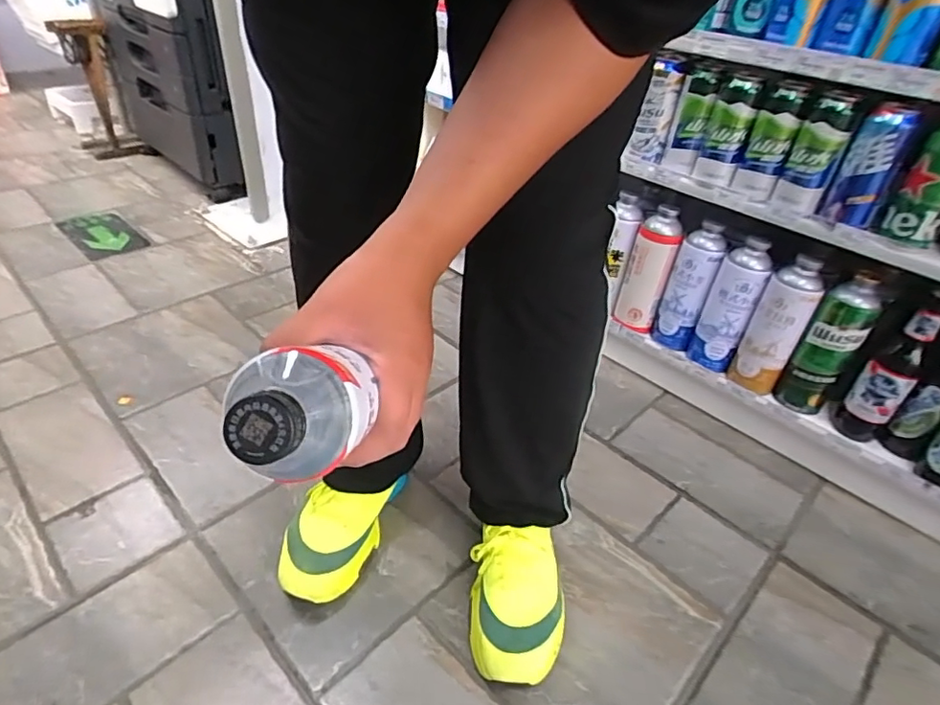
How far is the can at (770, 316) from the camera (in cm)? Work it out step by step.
Edges: (812, 256), (743, 388)
Real size ≈ 25.4 cm
Apparent size = √((812 − 743)² + (388 − 256)²) = 149 px
Focal length ≈ 550 px
Distance from the camera = focal length × real size ÷ apparent size = 550 × 25.4 ÷ 149 = 93.8 cm
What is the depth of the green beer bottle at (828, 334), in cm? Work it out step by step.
Edges: (872, 272), (790, 409)
Real size ≈ 26.3 cm
Apparent size = √((872 − 790)² + (409 − 272)²) = 160 px
Distance from the camera = focal length × real size ÷ apparent size = 550 × 26.3 ÷ 160 = 90.4 cm
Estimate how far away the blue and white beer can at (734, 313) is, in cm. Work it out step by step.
Edges: (761, 238), (701, 366)
Real size ≈ 25.4 cm
Apparent size = √((761 − 701)² + (366 − 238)²) = 141 px
Distance from the camera = focal length × real size ÷ apparent size = 550 × 25.4 ÷ 141 = 99.1 cm
